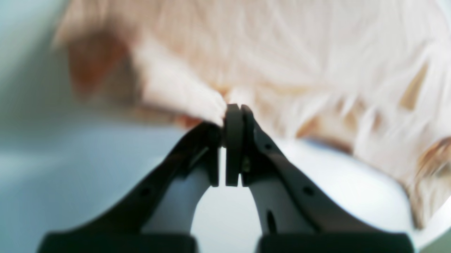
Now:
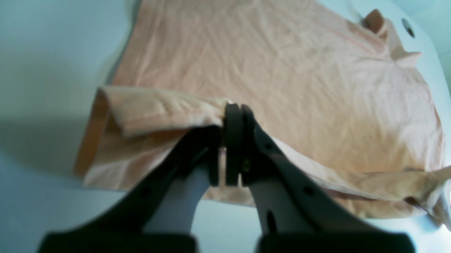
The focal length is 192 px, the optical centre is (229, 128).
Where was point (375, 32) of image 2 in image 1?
out of view
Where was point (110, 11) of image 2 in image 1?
out of view
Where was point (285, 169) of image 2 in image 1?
on the gripper
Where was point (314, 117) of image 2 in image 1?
[332, 18]
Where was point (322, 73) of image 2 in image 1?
out of view
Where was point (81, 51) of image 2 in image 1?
out of view
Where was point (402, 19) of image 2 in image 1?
out of view
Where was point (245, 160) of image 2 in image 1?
on the gripper
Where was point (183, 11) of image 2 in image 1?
out of view
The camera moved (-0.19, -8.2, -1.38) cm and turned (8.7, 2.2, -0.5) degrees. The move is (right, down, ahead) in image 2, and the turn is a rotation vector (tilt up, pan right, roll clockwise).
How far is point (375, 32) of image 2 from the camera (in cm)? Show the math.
In image 1: out of view, so can't triangulate
Estimated depth ≈ 40.2 cm
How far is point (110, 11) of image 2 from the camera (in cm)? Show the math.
In image 1: out of view, so can't triangulate
Estimated depth ≈ 18.9 cm
